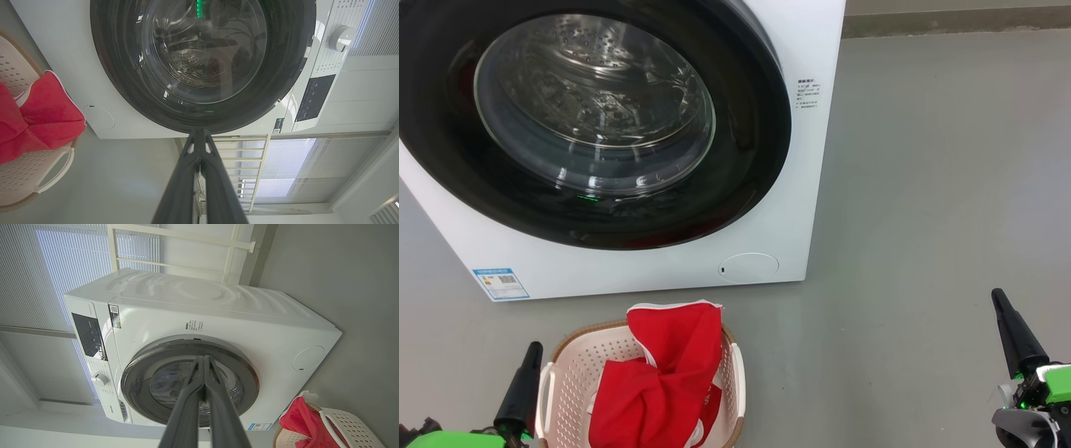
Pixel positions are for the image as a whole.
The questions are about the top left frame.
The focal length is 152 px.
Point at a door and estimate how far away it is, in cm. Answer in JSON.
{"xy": [202, 106], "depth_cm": 41.7}
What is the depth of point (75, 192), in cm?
46.5
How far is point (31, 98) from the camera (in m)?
0.269
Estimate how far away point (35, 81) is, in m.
0.275
